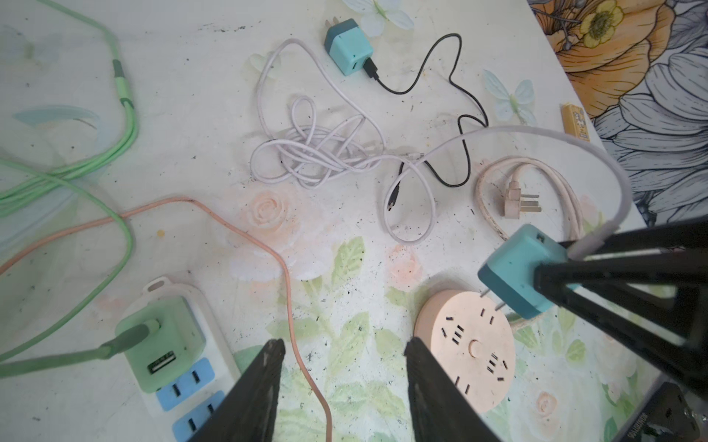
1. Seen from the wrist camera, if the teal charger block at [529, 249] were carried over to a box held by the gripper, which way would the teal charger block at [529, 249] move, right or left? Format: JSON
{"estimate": "left"}
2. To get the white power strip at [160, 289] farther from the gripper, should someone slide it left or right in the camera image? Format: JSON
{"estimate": "left"}
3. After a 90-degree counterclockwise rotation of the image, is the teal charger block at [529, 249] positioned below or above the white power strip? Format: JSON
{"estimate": "above"}
